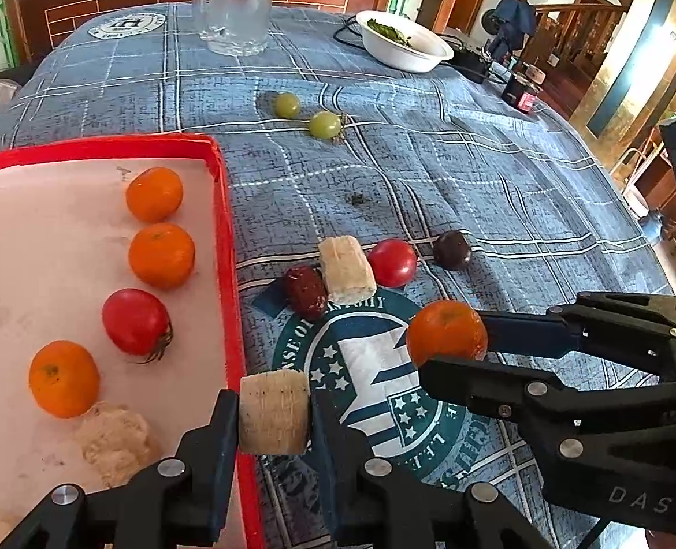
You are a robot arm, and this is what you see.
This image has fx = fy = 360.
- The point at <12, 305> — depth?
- It's about 14.0 centimeters away.
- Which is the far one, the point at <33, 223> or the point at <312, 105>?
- It's the point at <312, 105>.
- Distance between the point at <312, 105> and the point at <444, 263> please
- Somewhere around 20.7 centimeters.
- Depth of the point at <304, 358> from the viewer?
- Roughly 18.5 centimeters.
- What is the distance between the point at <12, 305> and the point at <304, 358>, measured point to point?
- ~17.5 centimeters
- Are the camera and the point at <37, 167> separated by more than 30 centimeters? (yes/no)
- no
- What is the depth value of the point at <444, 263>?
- 24.2 centimeters from the camera.
